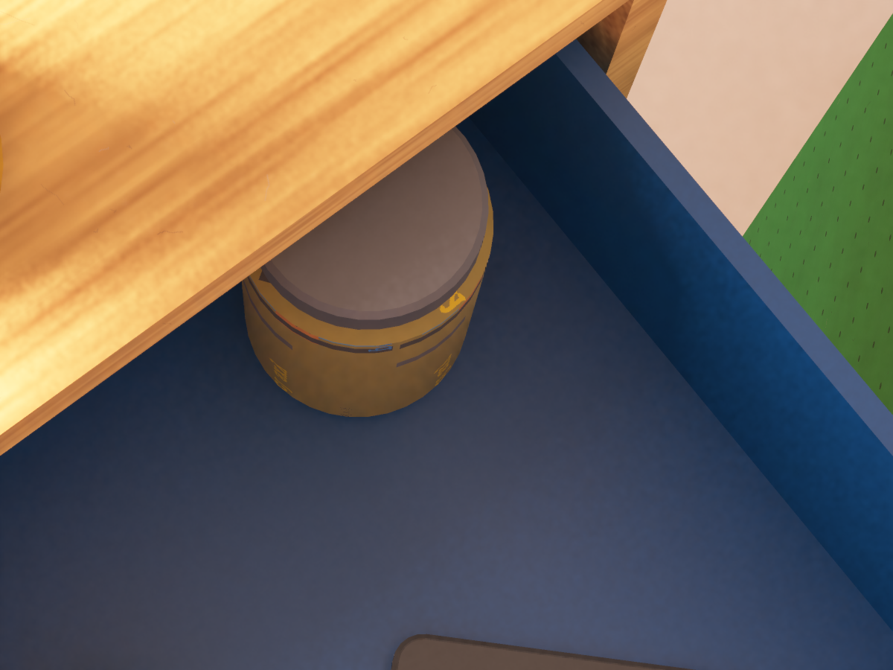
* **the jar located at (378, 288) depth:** 60.6 cm.
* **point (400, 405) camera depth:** 71.1 cm.
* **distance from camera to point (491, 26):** 58.7 cm.
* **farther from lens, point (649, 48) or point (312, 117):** Point (649, 48).
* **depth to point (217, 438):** 71.5 cm.
